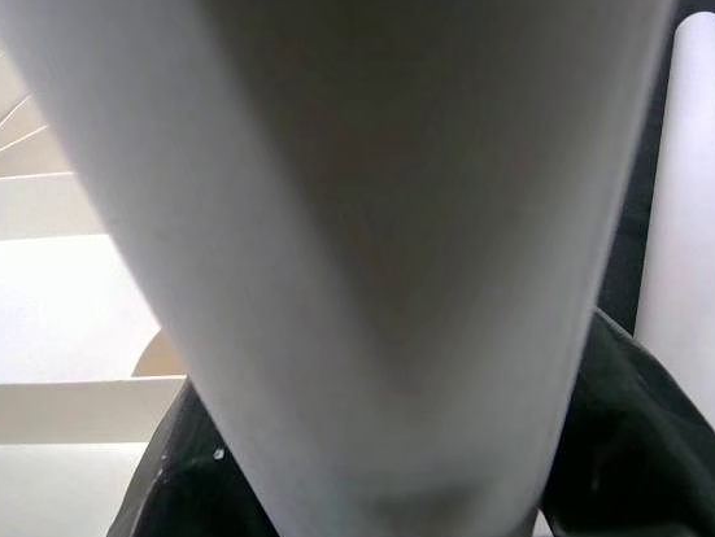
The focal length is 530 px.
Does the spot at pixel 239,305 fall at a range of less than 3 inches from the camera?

yes

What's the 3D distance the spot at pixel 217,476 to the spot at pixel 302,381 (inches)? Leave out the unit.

0.7

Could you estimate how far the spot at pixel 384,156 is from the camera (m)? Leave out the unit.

0.042

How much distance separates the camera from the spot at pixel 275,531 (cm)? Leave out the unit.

6.5

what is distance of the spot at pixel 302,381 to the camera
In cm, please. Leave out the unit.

5.4

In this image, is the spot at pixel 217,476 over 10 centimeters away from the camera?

no

